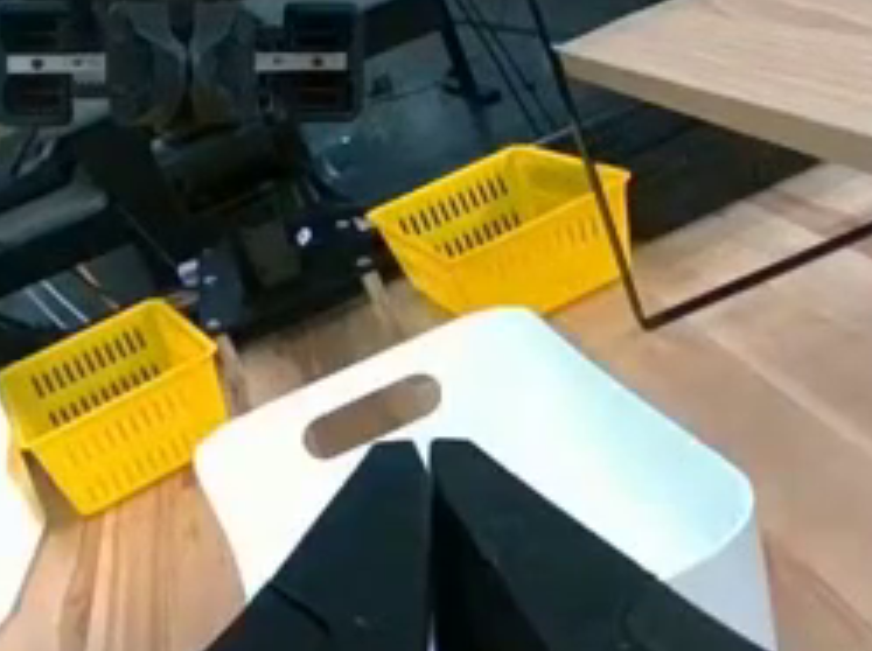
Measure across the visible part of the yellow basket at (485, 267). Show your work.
Actual size ≈ 11.7 cm
Edges: (414, 282), (592, 199)
Size in pixels = √((592 − 414)² + (282 − 199)²) = 196 px
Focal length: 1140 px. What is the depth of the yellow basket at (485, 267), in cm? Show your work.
Distance = focal length × actual size ÷ size in pixels = 1140 × 11.7 ÷ 196 = 68.1 cm
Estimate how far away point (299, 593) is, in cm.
7.3
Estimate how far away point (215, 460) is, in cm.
42.2
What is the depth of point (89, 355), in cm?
71.7
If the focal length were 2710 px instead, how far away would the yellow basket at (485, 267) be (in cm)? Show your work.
Distance = focal length × actual size ÷ size in pixels = 2710 × 11.7 ÷ 196 = 161.8 cm
